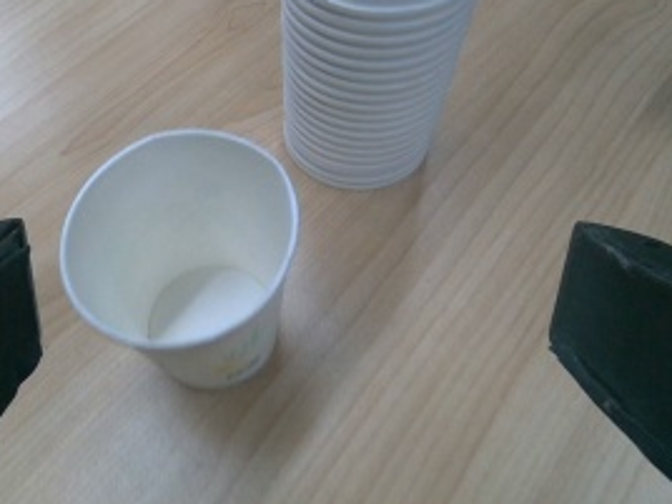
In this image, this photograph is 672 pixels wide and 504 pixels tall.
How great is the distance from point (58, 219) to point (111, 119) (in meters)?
0.066

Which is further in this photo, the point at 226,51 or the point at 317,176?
the point at 226,51

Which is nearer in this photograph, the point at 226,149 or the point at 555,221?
the point at 226,149

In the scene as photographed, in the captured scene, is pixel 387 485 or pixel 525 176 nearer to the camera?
pixel 387 485

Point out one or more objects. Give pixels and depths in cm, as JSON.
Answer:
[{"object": "single white paper cup", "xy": [179, 274], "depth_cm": 23.5}]

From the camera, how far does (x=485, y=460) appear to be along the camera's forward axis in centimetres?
20.7

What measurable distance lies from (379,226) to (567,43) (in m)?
0.165

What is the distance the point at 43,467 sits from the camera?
19.2 centimetres

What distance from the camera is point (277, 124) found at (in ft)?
0.924

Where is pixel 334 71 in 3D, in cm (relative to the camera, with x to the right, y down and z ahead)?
(-0.1, -6.7, 20.3)

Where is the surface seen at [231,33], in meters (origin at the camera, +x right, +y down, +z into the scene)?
(-0.061, -0.129, 0.314)

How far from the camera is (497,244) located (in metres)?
0.253

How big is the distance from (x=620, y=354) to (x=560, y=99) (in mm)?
245

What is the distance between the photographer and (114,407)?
205 millimetres

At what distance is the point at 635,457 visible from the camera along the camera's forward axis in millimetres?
212

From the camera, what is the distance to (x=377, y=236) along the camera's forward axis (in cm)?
25.1

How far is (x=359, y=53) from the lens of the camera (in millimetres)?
194

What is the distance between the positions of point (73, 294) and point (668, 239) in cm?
24.6
